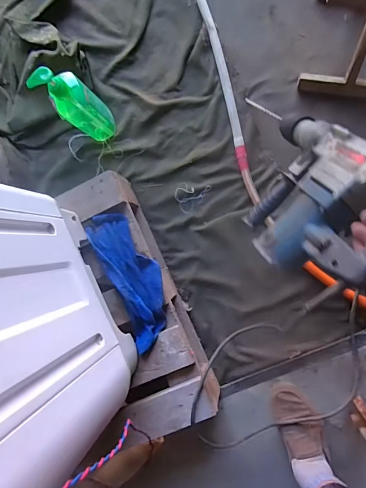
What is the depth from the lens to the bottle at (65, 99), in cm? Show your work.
Edges: (37, 68), (113, 137)
Actual size parallel to the image plane ≈ 22.5 cm
Apparent size = √((113 − 37)² + (137 − 68)²) = 103 px
Focal length ≈ 350 px
Distance = focal length × actual size ÷ apparent size = 350 × 22.5 ÷ 103 = 76.5 cm
